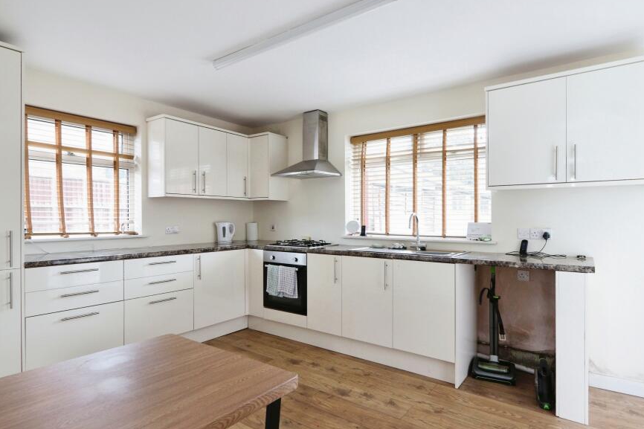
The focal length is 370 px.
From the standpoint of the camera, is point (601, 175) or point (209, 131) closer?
point (601, 175)

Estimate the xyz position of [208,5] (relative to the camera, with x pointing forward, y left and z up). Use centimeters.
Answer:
(225, 66, 123)

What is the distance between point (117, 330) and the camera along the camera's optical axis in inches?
124

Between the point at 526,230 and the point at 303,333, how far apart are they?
7.63ft

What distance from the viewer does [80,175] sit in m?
3.62

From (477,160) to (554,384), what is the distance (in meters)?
1.90

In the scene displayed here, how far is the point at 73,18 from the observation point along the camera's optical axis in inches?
95.3

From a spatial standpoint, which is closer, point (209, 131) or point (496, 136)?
point (496, 136)

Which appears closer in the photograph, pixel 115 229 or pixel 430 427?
pixel 430 427

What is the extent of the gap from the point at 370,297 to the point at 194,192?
2.18 m

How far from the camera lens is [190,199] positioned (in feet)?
14.5

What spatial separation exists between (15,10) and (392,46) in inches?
92.3

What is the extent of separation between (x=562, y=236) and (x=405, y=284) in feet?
4.26

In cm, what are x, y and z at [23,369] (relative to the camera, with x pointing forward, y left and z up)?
(268, 205, -107)

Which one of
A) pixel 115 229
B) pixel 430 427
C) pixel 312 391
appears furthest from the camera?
pixel 115 229

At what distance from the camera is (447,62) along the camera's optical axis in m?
2.92

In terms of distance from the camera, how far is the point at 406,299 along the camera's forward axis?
3002 mm

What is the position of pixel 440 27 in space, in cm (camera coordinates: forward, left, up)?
(239, -77, 122)

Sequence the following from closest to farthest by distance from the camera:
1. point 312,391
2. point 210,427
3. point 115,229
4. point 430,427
1. point 210,427
2. point 430,427
3. point 312,391
4. point 115,229

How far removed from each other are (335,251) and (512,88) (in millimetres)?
1975

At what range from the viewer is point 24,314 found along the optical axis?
2.67 meters

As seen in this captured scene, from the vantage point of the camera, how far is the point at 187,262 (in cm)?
365

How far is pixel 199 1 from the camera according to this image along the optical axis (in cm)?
222
